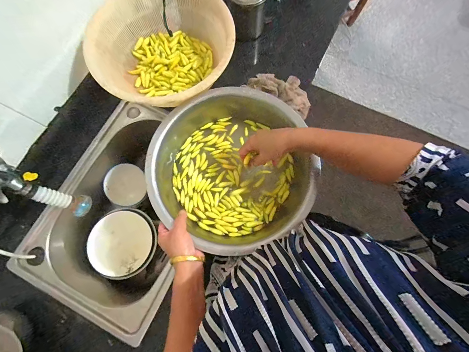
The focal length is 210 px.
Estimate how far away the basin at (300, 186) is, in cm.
47.0
